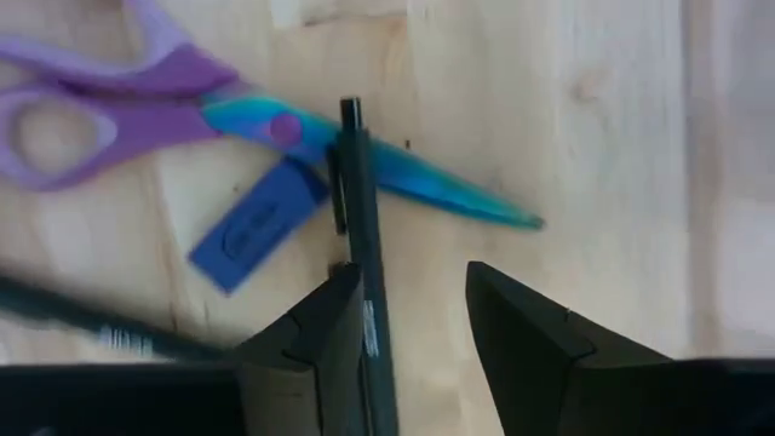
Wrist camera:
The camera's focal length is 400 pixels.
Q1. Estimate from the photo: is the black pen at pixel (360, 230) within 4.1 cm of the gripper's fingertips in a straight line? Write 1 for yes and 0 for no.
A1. 1

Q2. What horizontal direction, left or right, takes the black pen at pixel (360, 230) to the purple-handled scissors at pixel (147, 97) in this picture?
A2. left

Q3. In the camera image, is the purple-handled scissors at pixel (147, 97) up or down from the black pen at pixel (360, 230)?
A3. up

